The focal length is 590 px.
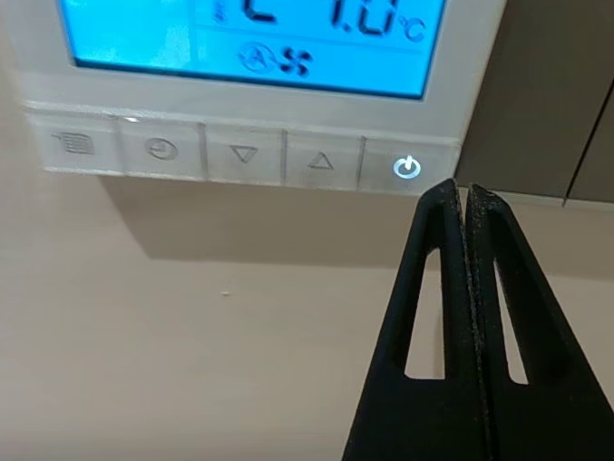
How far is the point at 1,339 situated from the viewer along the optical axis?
0.205m

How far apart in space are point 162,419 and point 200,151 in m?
0.147

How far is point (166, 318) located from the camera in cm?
19.7

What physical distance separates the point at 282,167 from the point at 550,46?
6.1 cm

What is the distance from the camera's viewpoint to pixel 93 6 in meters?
0.107

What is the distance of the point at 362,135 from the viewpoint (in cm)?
12.2

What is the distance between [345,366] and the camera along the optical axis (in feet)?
0.706

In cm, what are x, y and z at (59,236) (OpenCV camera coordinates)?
(-6.5, 0.1, 17.3)

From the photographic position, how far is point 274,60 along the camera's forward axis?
112mm

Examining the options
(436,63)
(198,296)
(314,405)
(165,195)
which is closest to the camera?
(436,63)

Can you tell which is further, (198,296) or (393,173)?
(198,296)

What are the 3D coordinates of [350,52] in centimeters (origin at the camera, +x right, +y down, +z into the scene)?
(0.8, -3.3, 11.0)

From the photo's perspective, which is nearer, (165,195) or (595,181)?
(595,181)

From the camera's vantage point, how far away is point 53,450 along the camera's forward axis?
25.4 cm

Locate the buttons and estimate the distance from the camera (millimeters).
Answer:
[244,156], 128 millimeters

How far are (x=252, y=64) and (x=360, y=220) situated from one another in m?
0.064

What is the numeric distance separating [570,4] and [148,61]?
0.079m

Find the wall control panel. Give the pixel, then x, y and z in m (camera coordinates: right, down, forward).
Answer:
(260, 24), at (-0.008, -0.037, 0.107)

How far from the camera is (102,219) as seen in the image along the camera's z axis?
167mm
